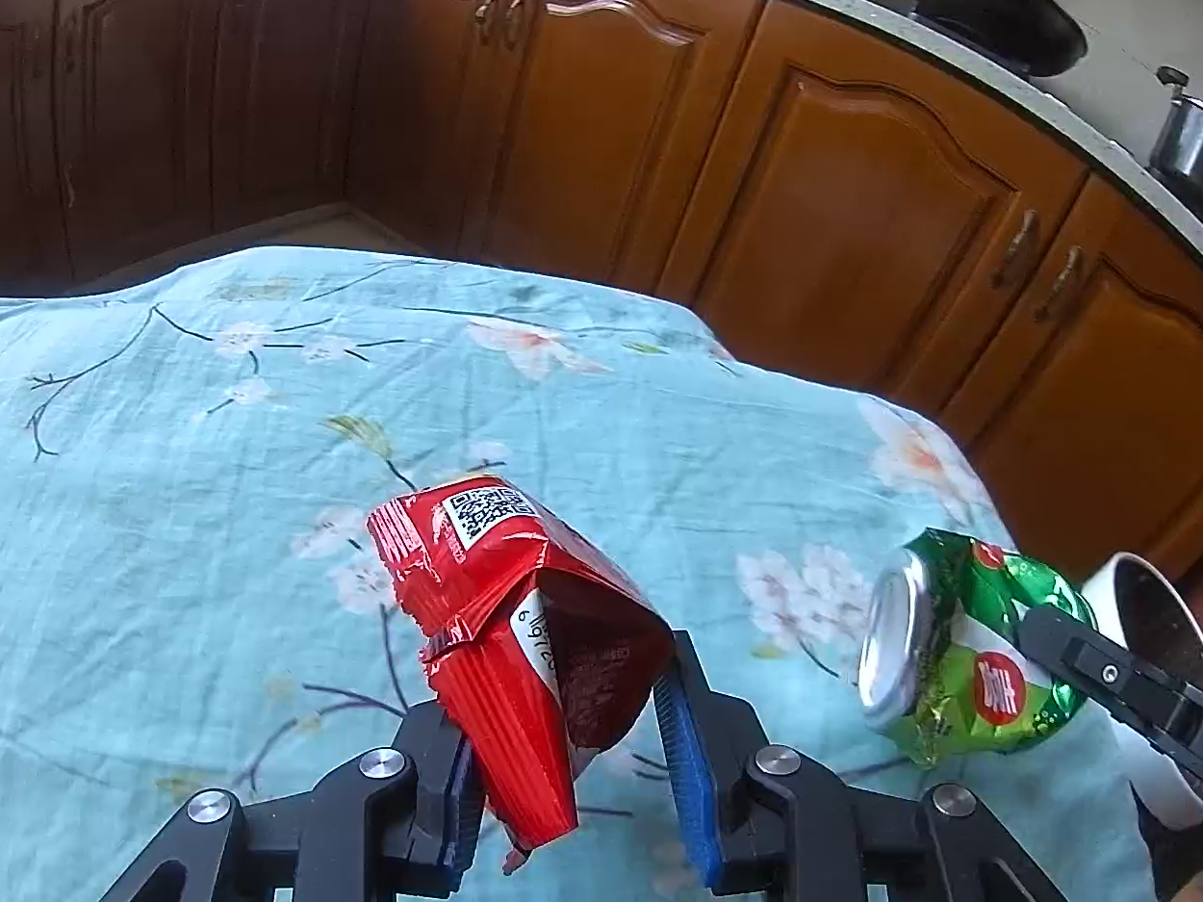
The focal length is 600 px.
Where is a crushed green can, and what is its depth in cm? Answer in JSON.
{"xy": [947, 684], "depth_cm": 13.9}
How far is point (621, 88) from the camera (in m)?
0.697
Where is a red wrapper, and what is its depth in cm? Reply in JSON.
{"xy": [547, 655], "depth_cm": 8.5}
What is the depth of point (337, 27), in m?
0.858
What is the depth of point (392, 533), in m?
0.107
